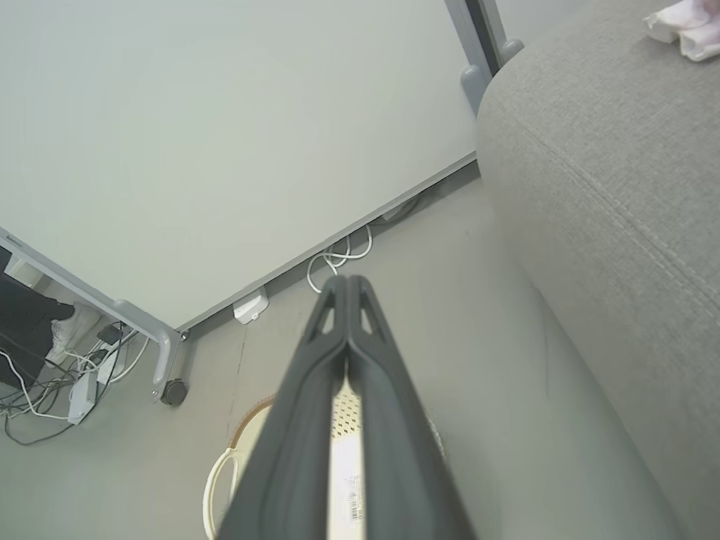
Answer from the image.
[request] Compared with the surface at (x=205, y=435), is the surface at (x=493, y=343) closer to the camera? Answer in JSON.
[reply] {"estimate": true}
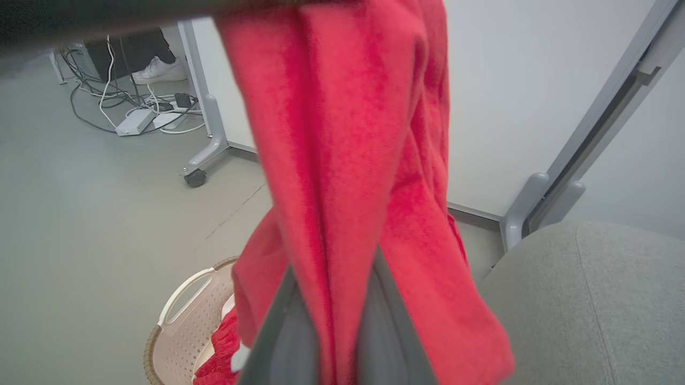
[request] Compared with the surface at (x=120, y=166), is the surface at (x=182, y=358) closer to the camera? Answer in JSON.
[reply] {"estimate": true}
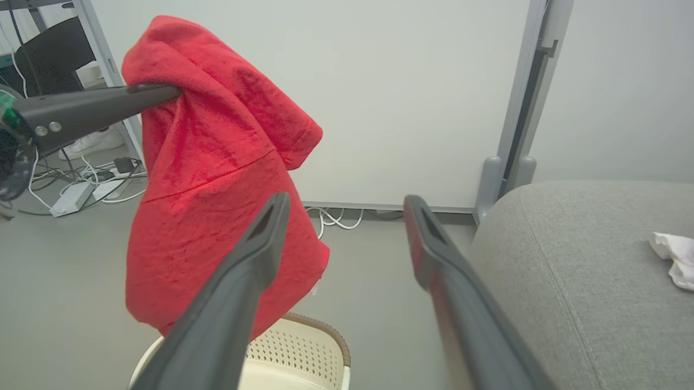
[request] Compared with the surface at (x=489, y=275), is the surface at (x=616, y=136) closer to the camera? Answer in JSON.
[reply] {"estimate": false}
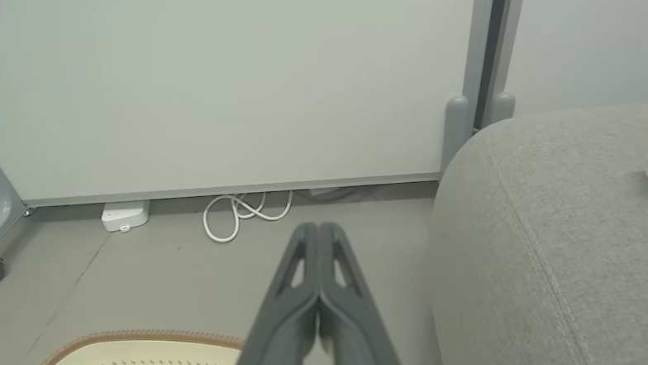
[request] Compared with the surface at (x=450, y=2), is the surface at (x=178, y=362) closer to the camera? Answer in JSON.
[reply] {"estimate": true}
